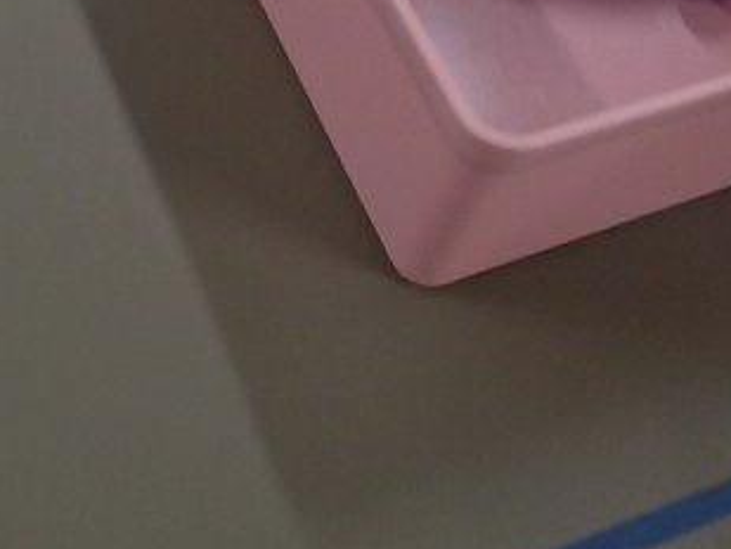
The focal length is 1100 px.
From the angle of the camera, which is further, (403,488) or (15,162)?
(15,162)

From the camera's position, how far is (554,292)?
0.36 metres

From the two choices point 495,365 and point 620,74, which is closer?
point 495,365

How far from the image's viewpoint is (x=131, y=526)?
30.2cm

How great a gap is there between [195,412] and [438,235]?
87 mm

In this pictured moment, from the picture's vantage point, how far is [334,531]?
31.1 cm

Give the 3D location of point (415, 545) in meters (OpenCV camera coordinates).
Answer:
(0.014, 0.076, 0.314)

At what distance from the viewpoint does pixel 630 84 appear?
1.306 feet

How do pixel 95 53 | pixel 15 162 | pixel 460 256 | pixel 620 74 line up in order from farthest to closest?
pixel 620 74 → pixel 95 53 → pixel 15 162 → pixel 460 256

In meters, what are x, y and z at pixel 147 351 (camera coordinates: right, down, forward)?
(-0.064, 0.023, 0.324)

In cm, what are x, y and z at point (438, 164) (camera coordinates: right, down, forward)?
(1.8, -2.7, 27.5)

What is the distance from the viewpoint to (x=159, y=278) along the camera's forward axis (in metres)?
0.34

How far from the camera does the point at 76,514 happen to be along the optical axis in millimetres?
300

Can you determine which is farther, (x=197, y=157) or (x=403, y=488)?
(x=197, y=157)

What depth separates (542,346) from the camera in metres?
0.35

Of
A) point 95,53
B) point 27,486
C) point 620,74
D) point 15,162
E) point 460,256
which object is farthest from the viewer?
point 620,74

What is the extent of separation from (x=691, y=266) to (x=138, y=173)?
18.5 centimetres

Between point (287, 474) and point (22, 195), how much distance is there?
120 mm

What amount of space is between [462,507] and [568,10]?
19.3 centimetres

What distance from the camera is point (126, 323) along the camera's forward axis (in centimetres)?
32.7

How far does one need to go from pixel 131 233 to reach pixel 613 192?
0.480 feet

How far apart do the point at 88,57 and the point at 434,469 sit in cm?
17.7

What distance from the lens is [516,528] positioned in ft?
1.05
